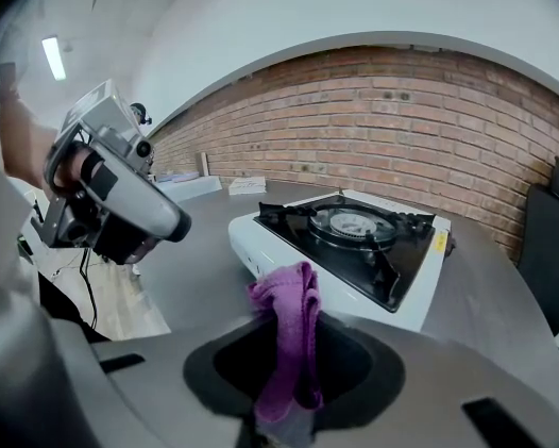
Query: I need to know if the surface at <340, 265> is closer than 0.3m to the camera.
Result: Yes
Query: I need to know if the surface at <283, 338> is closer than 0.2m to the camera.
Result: Yes
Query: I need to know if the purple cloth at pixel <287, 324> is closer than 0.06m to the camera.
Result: No
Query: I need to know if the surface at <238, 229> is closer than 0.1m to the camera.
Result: No
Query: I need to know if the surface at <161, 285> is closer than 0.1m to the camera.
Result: No
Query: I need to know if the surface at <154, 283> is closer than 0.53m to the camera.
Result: Yes
